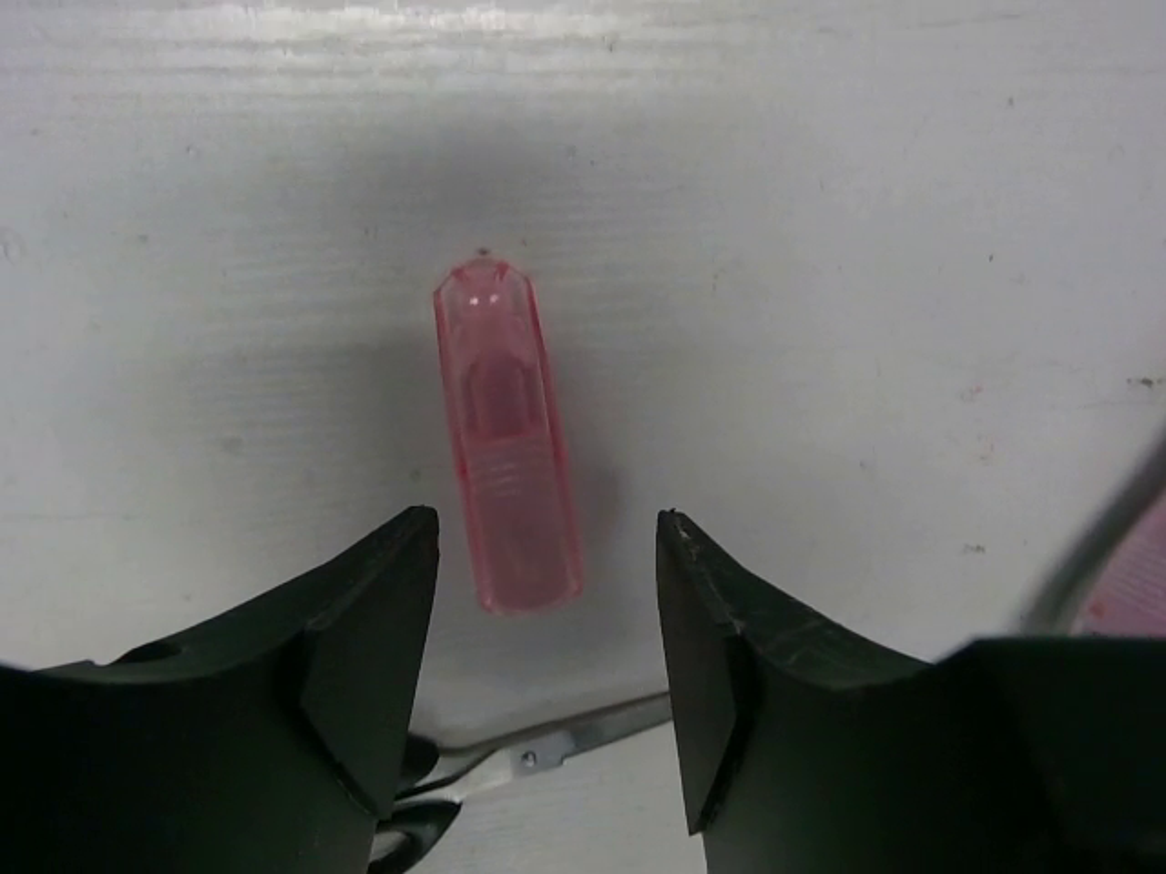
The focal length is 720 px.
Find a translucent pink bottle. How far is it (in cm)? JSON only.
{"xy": [496, 374], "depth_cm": 15.2}
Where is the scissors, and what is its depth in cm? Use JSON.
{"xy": [439, 778], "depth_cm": 20.9}
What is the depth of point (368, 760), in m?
0.102
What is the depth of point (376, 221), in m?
0.144
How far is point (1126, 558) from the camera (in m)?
0.193
